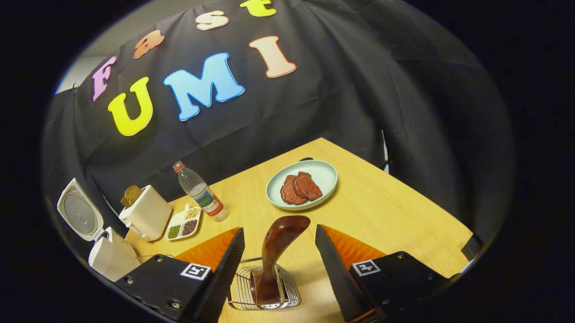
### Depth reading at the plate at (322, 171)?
44.6 cm.

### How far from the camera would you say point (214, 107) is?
67.2 cm.

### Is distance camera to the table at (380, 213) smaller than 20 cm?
No.

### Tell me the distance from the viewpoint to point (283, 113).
75.6 cm.

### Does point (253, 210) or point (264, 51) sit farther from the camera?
Point (264, 51).

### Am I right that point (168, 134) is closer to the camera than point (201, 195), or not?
No.

